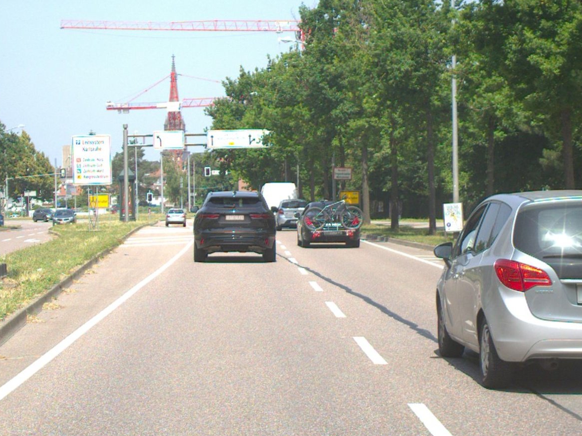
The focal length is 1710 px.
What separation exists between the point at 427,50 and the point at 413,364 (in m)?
40.7

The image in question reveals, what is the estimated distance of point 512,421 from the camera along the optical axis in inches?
469

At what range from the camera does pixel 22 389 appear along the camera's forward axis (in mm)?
13315

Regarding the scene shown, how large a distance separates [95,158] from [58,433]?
5983 centimetres

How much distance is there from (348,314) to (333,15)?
56.5 m

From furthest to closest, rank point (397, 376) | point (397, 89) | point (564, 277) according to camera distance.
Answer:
point (397, 89)
point (397, 376)
point (564, 277)

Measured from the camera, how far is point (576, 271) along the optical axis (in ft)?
41.5

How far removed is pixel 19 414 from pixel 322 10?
6652cm

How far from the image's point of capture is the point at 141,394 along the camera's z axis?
1313 centimetres

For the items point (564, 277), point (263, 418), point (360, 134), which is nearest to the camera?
point (263, 418)

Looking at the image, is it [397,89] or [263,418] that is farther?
[397,89]

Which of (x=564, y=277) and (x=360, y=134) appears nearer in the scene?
(x=564, y=277)

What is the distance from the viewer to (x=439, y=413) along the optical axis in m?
12.3

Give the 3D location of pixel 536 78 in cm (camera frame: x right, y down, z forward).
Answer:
(540, -306, 3791)

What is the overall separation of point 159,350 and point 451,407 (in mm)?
4868

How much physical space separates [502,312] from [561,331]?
2.08 ft

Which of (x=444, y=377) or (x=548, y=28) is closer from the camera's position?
(x=444, y=377)

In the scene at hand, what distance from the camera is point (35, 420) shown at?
1159 cm

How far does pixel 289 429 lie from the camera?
37.6 ft

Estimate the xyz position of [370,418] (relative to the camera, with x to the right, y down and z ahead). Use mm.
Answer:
(557, 1393, 11977)

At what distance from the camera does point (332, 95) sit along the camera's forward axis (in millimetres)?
77221

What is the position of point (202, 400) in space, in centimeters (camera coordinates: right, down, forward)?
(-67, 137, 1287)

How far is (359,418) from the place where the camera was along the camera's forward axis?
39.1ft
